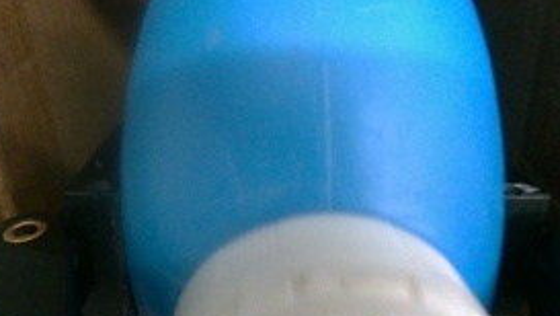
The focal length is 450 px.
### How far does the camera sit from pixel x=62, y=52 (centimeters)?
Somewhere near 8.6 cm.

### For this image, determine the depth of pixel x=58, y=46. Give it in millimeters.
I'd say 85 mm.

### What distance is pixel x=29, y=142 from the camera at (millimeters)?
Its depth is about 66 mm.

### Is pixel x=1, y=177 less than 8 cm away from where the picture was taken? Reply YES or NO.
YES.

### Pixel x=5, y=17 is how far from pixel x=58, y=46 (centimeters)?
1.7 cm

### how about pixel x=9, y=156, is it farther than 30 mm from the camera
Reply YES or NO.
YES.

